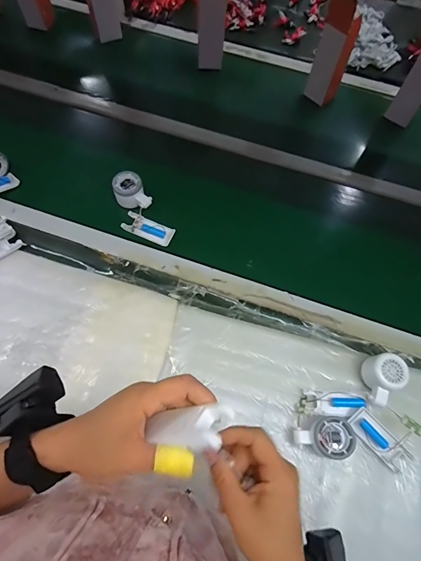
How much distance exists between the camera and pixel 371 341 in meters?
0.608

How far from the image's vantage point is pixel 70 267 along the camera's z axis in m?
0.641

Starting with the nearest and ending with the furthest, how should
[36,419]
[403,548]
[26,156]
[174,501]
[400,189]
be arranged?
1. [36,419]
2. [174,501]
3. [403,548]
4. [400,189]
5. [26,156]

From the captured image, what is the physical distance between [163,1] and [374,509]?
1.322m

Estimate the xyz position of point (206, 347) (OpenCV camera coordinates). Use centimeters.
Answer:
(-0.6, 11.7, 59.0)

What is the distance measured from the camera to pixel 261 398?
1.850ft

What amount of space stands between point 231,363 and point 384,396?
244 millimetres

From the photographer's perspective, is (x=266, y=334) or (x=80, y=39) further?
(x=80, y=39)

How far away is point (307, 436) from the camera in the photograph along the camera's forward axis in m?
0.513

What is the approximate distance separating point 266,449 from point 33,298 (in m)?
0.493

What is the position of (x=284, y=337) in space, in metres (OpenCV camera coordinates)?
(0.131, 0.100, 0.603)

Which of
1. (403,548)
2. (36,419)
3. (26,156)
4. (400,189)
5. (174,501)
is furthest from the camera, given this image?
(26,156)

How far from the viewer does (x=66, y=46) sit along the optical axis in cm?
93.0

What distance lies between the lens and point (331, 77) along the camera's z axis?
31.49 inches

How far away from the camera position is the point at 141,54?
3.298ft

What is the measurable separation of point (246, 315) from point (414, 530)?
1.300ft

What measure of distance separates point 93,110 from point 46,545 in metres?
0.914

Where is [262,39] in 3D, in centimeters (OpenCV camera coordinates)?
(15.1, -69.6, 97.9)

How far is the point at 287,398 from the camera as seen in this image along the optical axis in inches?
22.05

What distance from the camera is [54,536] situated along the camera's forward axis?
0.255m

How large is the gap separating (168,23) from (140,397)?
1117mm

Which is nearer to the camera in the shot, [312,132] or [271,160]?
[271,160]

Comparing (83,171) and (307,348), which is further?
(83,171)
